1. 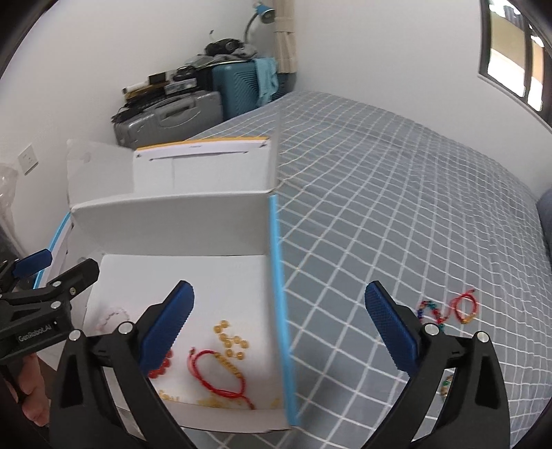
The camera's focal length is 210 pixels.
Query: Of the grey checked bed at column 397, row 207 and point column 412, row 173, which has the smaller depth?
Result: the grey checked bed at column 397, row 207
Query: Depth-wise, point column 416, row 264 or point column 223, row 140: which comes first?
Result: point column 416, row 264
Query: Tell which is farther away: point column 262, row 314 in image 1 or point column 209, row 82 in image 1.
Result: point column 209, row 82 in image 1
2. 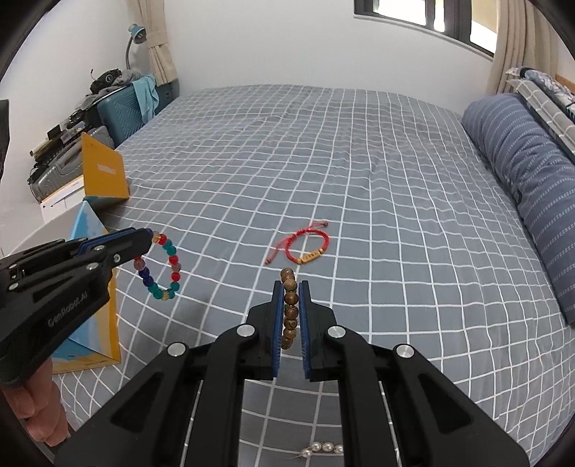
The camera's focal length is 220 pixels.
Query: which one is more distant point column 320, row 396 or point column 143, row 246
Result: point column 320, row 396
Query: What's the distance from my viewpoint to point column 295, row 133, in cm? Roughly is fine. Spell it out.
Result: sixty-two centimetres
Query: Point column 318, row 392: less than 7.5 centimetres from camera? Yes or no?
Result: no
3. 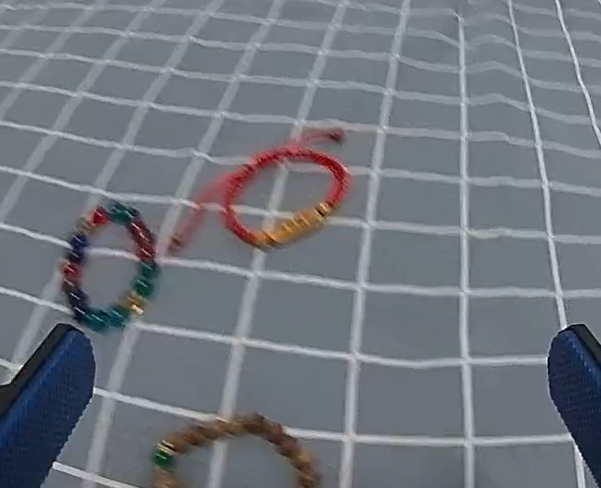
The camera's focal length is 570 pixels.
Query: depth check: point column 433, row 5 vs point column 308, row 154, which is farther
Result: point column 433, row 5
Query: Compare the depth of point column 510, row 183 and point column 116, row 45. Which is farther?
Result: point column 116, row 45
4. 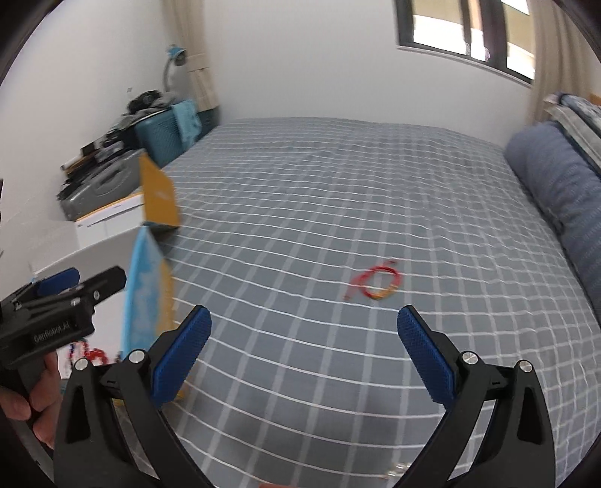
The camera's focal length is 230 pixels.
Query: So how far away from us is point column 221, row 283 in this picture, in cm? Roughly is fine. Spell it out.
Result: thirty-five centimetres
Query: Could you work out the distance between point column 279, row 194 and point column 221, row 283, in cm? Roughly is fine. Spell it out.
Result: thirty centimetres
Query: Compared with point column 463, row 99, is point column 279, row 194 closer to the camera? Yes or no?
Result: yes
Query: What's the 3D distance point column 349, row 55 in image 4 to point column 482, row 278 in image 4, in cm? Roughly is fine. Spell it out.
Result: one hundred one centimetres
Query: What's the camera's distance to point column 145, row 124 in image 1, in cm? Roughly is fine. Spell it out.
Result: fifty-six centimetres
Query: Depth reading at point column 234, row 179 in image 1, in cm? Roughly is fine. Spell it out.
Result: forty-five centimetres
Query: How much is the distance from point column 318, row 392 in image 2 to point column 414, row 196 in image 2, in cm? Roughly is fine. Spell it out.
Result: forty-one centimetres
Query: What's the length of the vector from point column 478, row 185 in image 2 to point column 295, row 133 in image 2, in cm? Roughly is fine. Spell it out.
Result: fifty-seven centimetres
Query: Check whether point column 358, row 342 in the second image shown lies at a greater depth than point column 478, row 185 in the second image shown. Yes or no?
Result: no
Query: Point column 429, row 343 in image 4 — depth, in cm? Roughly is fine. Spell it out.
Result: eight centimetres
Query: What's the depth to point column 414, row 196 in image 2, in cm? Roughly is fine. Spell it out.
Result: forty-one centimetres
